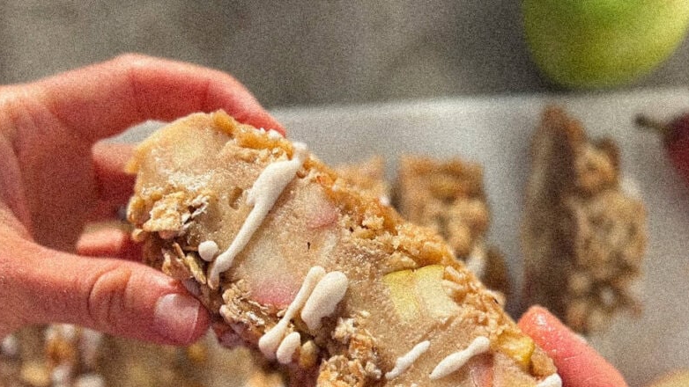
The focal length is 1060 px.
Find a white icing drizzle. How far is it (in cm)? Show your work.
Location: (261, 206)
Edge pixels: (211, 281), (300, 143)
Span in the image = sqrt((300 - 211)**2 + (281 - 143)**2) = 164 px
Actual span ~ 4.3 cm
Distance = focal length * actual span / span in the image = 1060 * 4.3 / 164 = 27.8 cm
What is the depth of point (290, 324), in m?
0.28
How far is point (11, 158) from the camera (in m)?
0.34
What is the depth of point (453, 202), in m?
0.40
